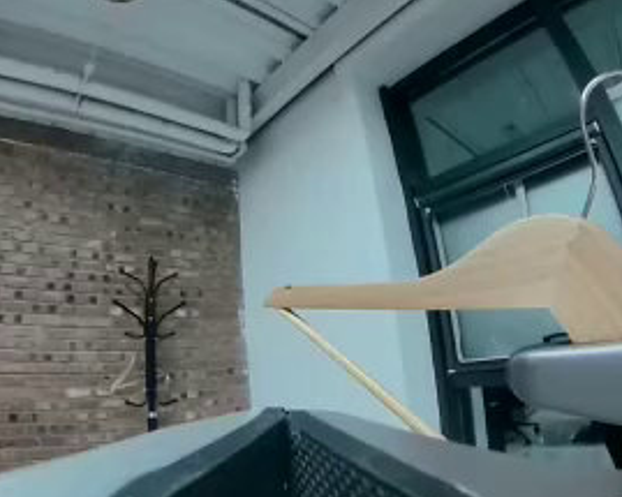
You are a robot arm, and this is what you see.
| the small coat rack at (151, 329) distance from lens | 1.5 m |
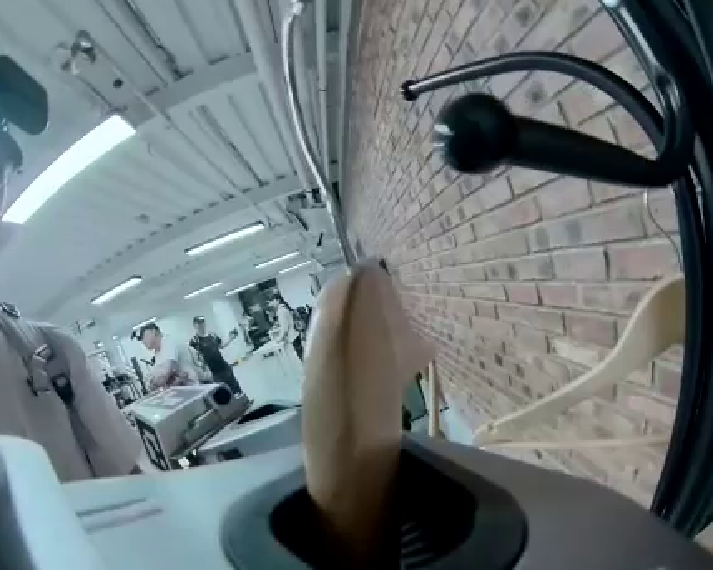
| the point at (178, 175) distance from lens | 2.1 m |
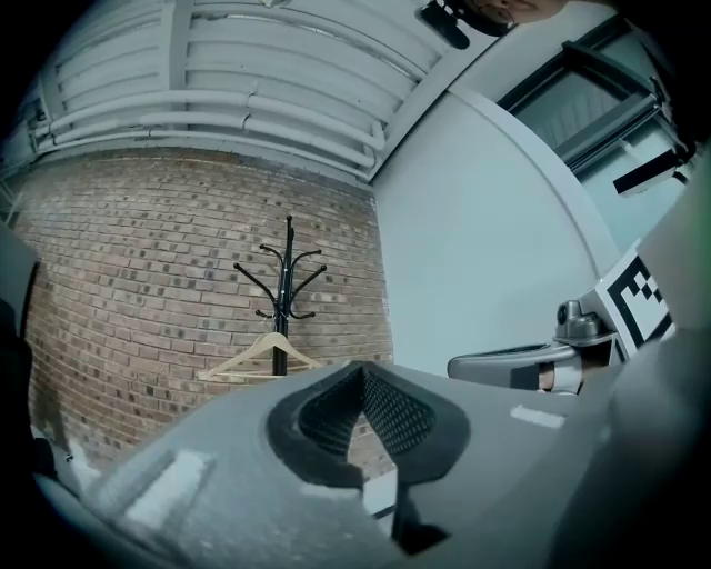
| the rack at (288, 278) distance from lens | 0.6 m |
